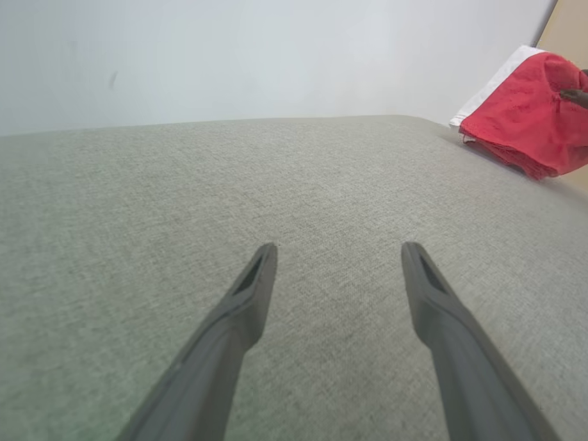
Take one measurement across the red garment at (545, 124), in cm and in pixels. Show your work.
Actual span ≈ 13.8 cm
Edges: (503, 81), (585, 165)
Span in the image = sqrt((585 - 503)^2 + (165 - 81)^2) = 117 px
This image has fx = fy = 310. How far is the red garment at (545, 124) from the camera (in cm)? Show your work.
Distance from the camera = focal length * actual span / span in the image = 310 * 13.8 / 117 = 36.6 cm
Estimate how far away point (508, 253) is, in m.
0.194
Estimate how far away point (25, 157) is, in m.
0.155
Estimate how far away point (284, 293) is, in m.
0.122
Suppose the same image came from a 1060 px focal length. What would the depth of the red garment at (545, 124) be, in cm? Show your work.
Distance from the camera = focal length * actual span / span in the image = 1060 * 13.8 / 117 = 125.0 cm
